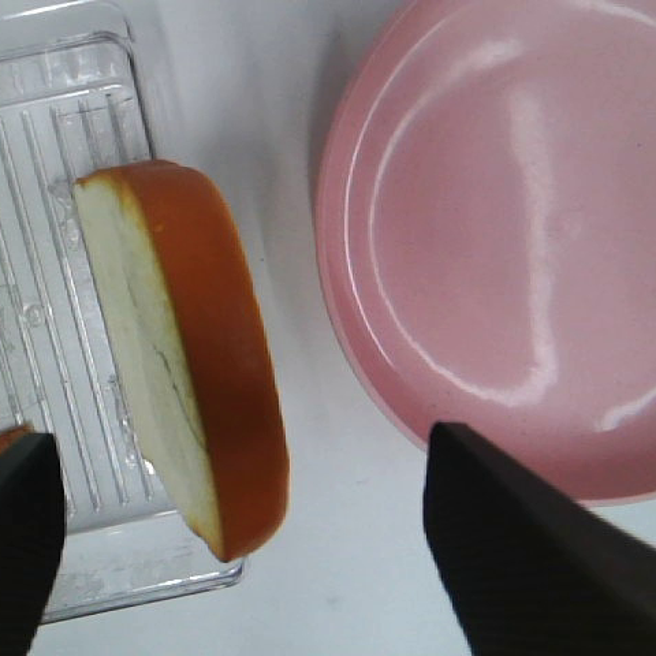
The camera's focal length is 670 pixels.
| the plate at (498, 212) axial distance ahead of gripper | 16 centimetres. |
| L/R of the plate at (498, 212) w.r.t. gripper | Right. |
